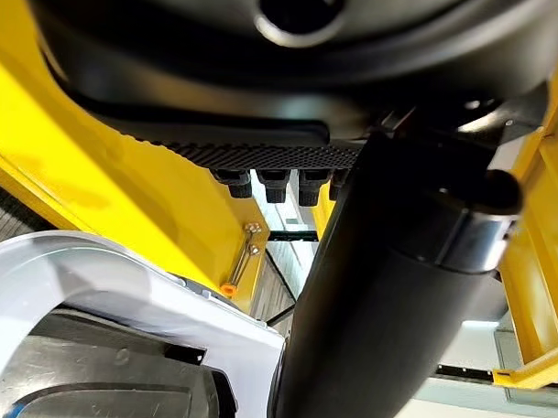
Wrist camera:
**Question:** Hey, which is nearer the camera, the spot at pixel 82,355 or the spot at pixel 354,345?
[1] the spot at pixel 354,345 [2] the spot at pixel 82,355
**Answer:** 1

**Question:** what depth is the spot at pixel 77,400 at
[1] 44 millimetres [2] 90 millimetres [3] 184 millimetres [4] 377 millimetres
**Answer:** 3

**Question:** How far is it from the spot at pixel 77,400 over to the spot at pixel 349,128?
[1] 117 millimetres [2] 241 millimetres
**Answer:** 2

